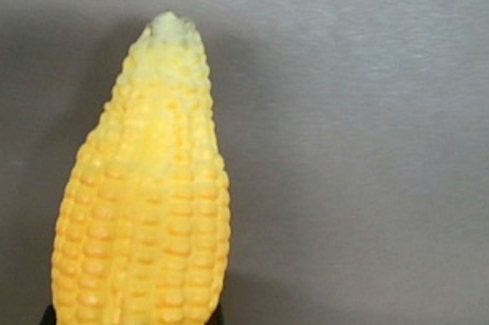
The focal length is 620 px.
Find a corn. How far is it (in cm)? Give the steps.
Position in the image: (141, 242)
Edges: (54, 250), (227, 253)
Span in the image = √((227 − 54)² + (253 − 250)²) = 173 px
Actual span ≈ 3.9 cm
Depth = focal length × actual span / span in the image = 620 × 3.9 / 173 = 14.0 cm
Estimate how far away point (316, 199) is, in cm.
16.8
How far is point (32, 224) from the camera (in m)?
0.172
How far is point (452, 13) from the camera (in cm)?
16.2
